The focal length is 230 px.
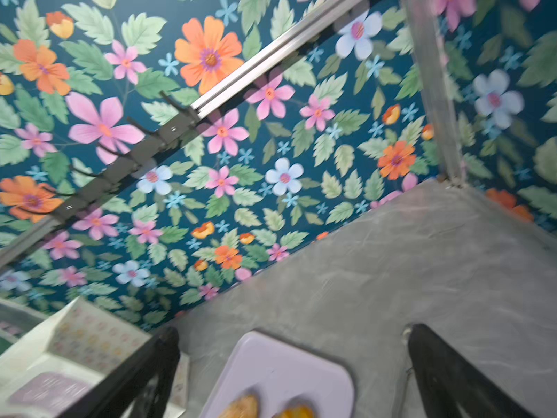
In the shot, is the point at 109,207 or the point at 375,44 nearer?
the point at 375,44

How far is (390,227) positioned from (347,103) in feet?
0.867

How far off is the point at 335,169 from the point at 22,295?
91.1 centimetres

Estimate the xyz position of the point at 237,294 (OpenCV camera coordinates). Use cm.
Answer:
(-10.5, 21.2, 64.2)

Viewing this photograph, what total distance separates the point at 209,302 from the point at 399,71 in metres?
0.708

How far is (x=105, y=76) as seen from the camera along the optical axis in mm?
436

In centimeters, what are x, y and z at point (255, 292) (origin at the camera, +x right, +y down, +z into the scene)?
(-5.5, 19.7, 60.9)

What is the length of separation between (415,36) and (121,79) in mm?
538

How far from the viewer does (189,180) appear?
0.550m

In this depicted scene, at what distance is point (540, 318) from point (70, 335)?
2.193 feet

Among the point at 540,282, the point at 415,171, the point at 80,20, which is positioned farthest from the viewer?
the point at 415,171

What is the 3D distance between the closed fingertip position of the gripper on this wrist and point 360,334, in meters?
0.350

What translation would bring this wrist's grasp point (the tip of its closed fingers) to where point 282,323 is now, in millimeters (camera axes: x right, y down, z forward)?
(6, 173, 397)

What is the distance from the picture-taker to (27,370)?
35.5 cm

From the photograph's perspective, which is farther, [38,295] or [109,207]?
[38,295]

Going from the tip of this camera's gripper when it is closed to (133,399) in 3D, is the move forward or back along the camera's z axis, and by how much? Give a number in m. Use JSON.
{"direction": "back", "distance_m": 0.021}

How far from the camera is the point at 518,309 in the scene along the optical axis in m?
0.288

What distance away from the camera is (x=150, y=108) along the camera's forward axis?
46.6 centimetres

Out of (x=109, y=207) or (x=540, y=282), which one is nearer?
(x=540, y=282)

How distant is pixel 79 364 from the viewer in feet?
1.255

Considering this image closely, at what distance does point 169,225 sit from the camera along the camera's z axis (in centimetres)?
61.0

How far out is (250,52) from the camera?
1.377 feet

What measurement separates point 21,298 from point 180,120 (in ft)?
2.334

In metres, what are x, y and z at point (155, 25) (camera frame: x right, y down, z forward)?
(-0.204, -0.289, 0.399)

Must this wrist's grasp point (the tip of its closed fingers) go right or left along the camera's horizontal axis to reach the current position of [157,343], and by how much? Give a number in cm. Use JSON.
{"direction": "left", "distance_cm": 4.6}

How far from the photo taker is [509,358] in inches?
10.46

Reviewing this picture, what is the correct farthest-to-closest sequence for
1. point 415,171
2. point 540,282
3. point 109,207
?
1. point 109,207
2. point 415,171
3. point 540,282
